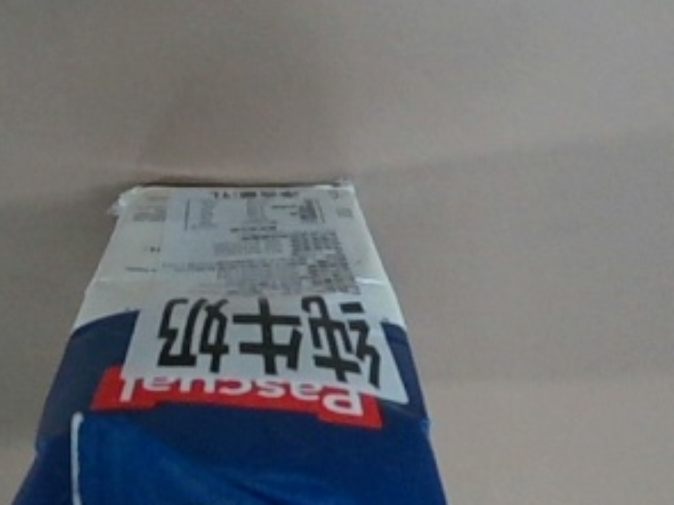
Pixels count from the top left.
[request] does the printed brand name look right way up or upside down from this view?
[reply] upside down
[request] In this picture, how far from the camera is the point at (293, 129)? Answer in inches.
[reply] About 10.9 inches.
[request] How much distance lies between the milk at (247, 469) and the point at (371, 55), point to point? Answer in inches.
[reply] About 6.5 inches.
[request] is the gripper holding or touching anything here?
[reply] no gripper fingers are clearly in view, so i can't see it holding or touching anything.
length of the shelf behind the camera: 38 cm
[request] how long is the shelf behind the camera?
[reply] the shelf behind the camera is 38 cm long.
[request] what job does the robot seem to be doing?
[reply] it's hard to be sure, but it may be approaching or handling the blue and white carton.
